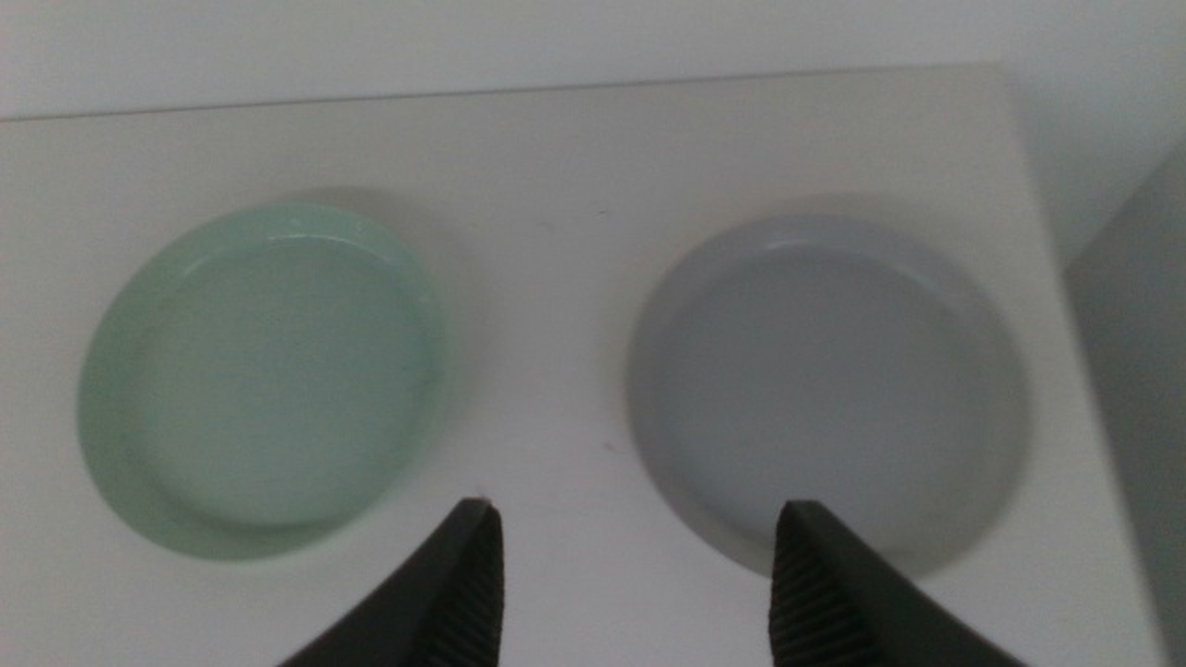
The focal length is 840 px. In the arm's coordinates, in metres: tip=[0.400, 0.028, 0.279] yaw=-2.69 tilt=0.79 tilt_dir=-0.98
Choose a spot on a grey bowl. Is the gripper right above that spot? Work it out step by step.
Grey bowl: pixel (825, 390)
Spot straight below the gripper: (695, 664)
Gap right in the picture ≈ 0.069 m
Gap up in the picture ≈ 0.127 m
Picture right, in the arm's axes = (cos(yaw), sin(yaw)) = (cos(-2.69), sin(-2.69)) = (-0.900, -0.436)
Picture up, in the arm's axes = (-sin(yaw), cos(yaw)) = (0.436, -0.900)
Move = gap right · picture right + gap up · picture up = 0.069 · (-0.900, -0.436) + 0.127 · (0.436, -0.900) = (-0.007, -0.144) m
Goal = tip + move = (0.400, 0.028) + (-0.007, -0.144) = (0.393, -0.116) m
Length of the move = √((-0.007)² + (-0.144)²) = 0.144 m
Lined up (within 0.02 m)? 0.144 ≥ 0.02, so no
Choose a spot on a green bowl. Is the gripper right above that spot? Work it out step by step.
Green bowl: pixel (260, 378)
Spot straight below the gripper: (695, 664)
Gap right in the picture ≈ -0.216 m
Gap up in the picture ≈ 0.135 m
Picture right, in the arm's axes = (cos(yaw), sin(yaw)) = (cos(-2.69), sin(-2.69)) = (-0.900, -0.436)
Picture up, in the arm's axes = (-sin(yaw), cos(yaw)) = (0.436, -0.900)
Move = gap right · picture right + gap up · picture up = -0.216 · (-0.900, -0.436) + 0.135 · (0.436, -0.900) = (0.253, -0.027) m
Goal = tip + move = (0.400, 0.028) + (0.253, -0.027) = (0.653, 0.001) m
Length of the move = √(0.253² + (-0.027)²) = 0.254 m
Lined up (within 0.02 m)? 0.254 ≥ 0.02, so no
